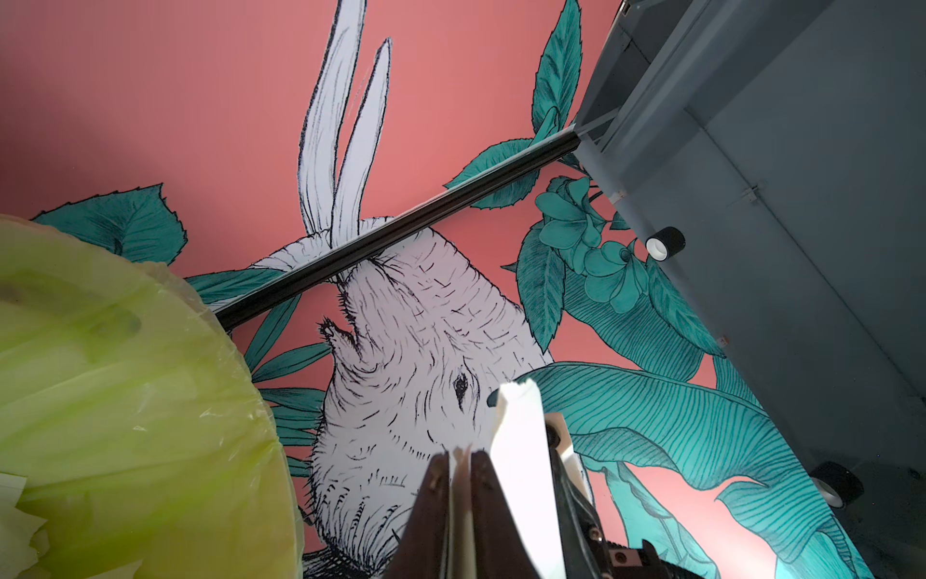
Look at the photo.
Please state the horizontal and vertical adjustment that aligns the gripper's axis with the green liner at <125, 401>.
left 0.247m and down 0.098m
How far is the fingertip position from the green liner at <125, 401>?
0.291m
